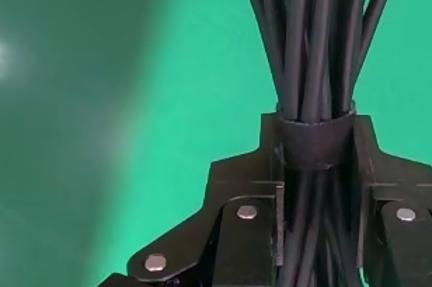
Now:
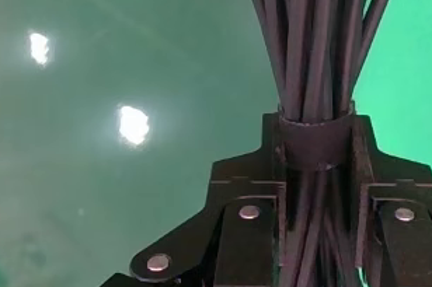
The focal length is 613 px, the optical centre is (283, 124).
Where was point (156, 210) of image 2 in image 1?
out of view
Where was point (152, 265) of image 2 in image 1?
on the gripper
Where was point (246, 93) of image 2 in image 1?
[11, 251]
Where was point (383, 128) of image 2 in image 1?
hidden
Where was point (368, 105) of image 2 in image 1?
hidden
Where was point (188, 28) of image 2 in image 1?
out of view
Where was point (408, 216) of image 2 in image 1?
on the gripper
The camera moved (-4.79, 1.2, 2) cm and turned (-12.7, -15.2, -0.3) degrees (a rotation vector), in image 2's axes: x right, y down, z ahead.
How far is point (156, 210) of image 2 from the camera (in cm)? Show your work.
Same point in image 1: out of view, so can't triangulate
Depth by eye ≈ 64.7 cm
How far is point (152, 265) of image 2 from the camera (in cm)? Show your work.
Same point in image 1: it moves with the camera, so can't triangulate
Depth by eye ≈ 10.9 cm
